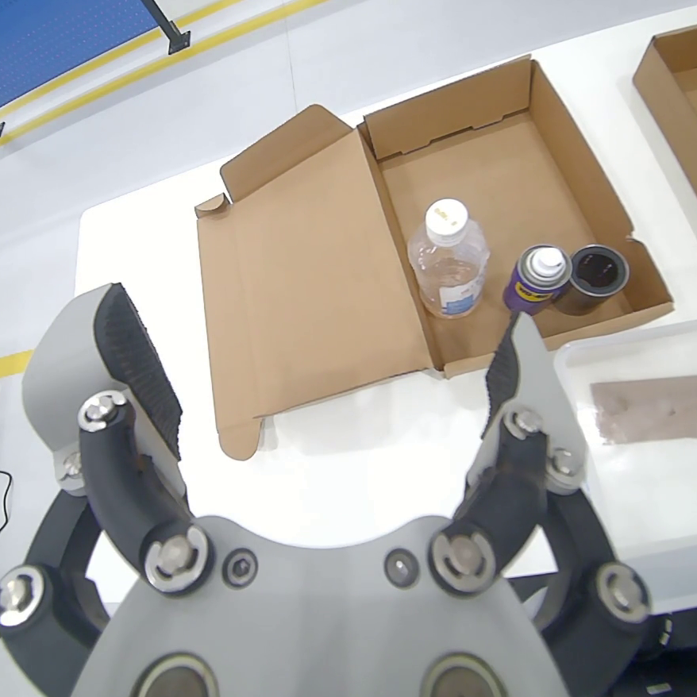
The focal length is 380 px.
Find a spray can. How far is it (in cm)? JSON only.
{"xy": [539, 278], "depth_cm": 32.3}
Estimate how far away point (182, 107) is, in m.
1.90
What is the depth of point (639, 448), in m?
0.35
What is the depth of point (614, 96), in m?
0.46
